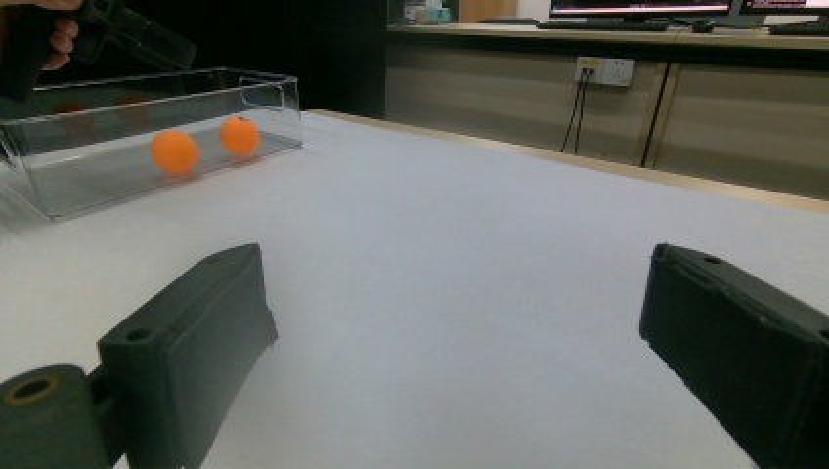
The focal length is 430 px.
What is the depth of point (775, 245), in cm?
29.1
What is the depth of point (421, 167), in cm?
43.4
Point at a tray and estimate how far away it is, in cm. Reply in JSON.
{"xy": [79, 133], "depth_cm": 32.0}
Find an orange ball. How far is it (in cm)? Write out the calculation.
Position in the image: (174, 149)
Opposite edges: (164, 170), (183, 134)
Span in the image = √((183 − 164)² + (170 − 134)²) = 41 px
Actual span ≈ 3.7 cm
Depth = focal length × actual span / span in the image = 430 × 3.7 / 41 = 38.8 cm
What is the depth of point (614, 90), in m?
1.372
